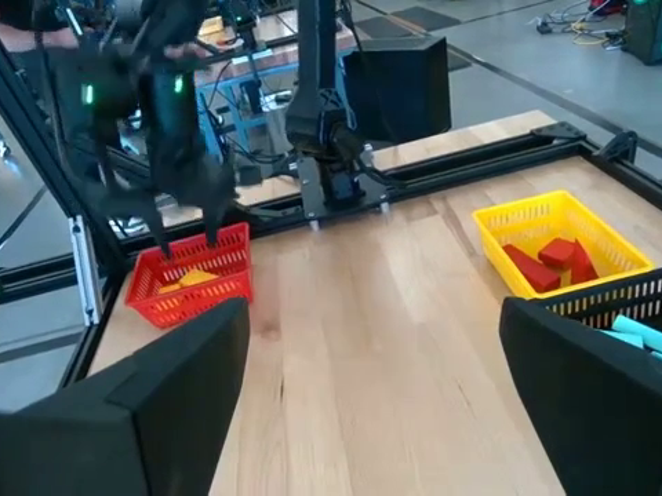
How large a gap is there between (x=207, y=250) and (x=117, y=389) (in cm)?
55.2

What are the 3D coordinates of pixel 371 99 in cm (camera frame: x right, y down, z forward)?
(24.3, -88.4, 264.2)

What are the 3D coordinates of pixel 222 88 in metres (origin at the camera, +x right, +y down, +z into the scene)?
(-0.441, -0.651, 1.813)

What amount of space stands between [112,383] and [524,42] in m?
4.777

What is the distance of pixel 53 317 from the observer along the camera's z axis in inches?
80.84

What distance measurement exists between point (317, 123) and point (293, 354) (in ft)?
0.995

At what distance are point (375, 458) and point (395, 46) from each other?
2539mm

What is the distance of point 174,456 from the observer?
70 millimetres

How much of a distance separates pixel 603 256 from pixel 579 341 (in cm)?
43.9

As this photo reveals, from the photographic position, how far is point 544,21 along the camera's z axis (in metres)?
4.435

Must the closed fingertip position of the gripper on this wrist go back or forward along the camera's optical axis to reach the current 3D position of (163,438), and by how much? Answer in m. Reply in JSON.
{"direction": "back", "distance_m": 0.042}

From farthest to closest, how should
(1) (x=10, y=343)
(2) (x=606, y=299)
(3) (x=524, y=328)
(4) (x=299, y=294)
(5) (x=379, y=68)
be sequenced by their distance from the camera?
(5) (x=379, y=68)
(1) (x=10, y=343)
(4) (x=299, y=294)
(2) (x=606, y=299)
(3) (x=524, y=328)

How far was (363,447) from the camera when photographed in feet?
1.232

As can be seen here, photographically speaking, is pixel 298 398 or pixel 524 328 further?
pixel 298 398

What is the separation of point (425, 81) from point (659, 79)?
5.535ft

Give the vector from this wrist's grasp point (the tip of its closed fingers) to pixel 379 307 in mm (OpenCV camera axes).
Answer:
(44, 50, 393)

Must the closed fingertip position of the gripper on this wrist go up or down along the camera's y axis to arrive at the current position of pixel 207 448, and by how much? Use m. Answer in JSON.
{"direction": "down", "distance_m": 0.020}

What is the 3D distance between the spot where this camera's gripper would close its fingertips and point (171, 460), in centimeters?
5.6

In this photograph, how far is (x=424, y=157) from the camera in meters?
0.750

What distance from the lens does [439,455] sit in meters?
0.356

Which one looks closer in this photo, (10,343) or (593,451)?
(593,451)

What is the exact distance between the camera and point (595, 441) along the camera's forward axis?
2.90 inches

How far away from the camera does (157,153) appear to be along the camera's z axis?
1.401 ft

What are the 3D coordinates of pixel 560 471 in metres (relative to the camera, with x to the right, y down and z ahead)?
(0.044, 0.043, 0.084)

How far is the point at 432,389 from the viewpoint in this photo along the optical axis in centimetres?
40.6

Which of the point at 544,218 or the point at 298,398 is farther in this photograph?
the point at 544,218

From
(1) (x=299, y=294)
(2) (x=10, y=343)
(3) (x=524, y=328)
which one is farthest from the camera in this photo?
(2) (x=10, y=343)
